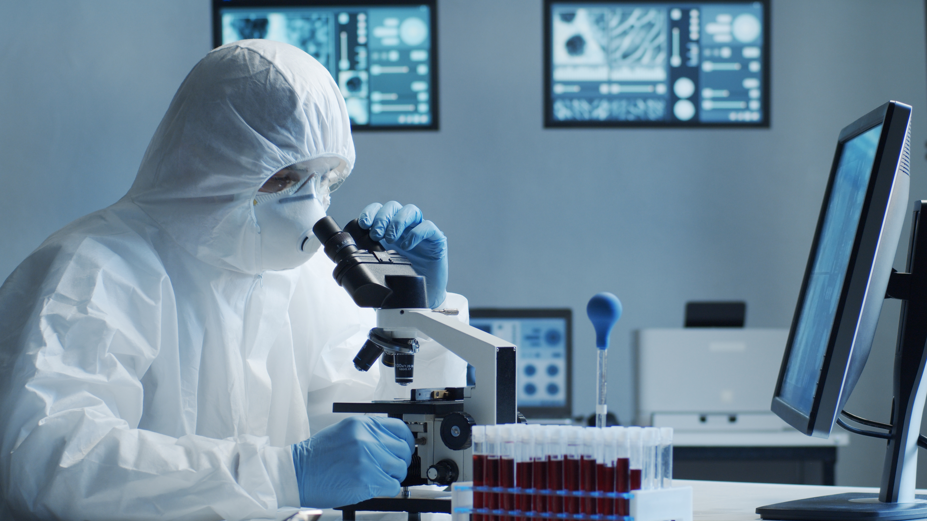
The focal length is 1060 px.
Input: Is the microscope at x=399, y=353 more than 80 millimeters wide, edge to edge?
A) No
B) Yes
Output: B
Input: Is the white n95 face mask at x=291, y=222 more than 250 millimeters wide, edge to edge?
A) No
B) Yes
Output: A
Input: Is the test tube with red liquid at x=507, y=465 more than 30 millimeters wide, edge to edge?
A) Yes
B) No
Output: B
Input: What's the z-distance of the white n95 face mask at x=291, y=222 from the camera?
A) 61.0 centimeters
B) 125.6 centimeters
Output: B
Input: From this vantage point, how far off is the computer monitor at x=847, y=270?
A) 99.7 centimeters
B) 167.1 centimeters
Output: A
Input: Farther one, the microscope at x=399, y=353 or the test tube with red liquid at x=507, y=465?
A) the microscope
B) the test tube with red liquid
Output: A
